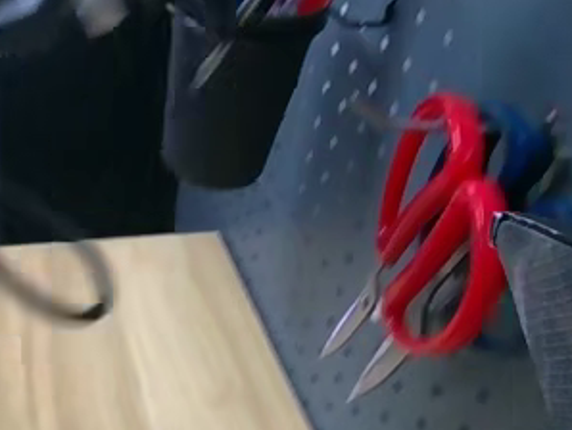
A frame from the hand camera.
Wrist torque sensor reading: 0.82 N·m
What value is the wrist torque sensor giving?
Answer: The wrist torque sensor reads 0.82 N·m.
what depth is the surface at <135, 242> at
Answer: About 24.5 inches.
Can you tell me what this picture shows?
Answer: Red-handled scissors hang on a grey pegboard near a dark container of tools and a light wooden surface.
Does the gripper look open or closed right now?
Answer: It looks open.
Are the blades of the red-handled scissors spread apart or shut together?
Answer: The blades are spread apart.
